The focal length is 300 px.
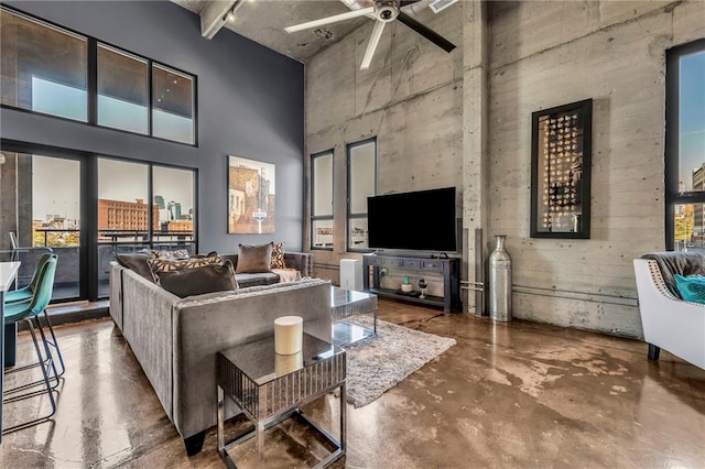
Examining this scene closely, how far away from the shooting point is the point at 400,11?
3076 mm

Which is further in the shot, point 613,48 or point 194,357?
point 613,48

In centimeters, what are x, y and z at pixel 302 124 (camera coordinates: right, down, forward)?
(-110, -241, 671)

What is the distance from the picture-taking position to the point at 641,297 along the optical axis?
2.66m

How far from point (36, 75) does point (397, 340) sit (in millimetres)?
5556

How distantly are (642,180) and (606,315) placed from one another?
148cm

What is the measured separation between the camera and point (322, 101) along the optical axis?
6371 millimetres

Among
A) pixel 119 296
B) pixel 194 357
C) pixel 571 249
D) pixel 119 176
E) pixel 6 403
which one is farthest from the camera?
pixel 119 176

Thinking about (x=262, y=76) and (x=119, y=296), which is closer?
(x=119, y=296)

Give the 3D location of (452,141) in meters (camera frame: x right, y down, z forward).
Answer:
(1.48, -1.38, 4.51)

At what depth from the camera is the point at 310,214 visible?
6.65 metres

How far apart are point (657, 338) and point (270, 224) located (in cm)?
562

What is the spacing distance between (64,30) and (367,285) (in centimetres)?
554

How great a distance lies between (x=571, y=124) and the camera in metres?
3.54

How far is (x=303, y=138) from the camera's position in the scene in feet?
22.0

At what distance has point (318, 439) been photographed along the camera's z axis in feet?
5.37

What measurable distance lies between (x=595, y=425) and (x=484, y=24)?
14.9 feet

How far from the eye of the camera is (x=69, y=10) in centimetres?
403

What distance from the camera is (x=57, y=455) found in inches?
59.7

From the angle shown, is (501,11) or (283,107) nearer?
(501,11)

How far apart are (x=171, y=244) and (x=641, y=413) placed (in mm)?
5741

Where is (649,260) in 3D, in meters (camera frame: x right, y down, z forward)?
(2.50, 0.22, 2.57)

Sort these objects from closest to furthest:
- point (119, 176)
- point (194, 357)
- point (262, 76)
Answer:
point (194, 357) < point (119, 176) < point (262, 76)
